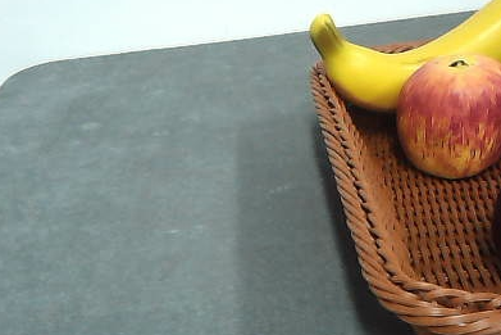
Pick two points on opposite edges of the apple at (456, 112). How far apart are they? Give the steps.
Real span ≈ 7.3 cm
Endpoints: (456, 55), (456, 177)
Apparent span = 177 - 55 = 122 px
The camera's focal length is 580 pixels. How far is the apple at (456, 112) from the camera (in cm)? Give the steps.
Distance from the camera = focal length · real span / apparent span = 580 · 7.3 / 122 = 34.7 cm
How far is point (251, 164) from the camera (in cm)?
43.7
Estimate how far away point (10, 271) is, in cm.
35.7
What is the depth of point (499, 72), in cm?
33.7
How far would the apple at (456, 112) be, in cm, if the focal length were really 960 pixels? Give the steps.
Distance from the camera = focal length · real span / apparent span = 960 · 7.3 / 122 = 57.4 cm
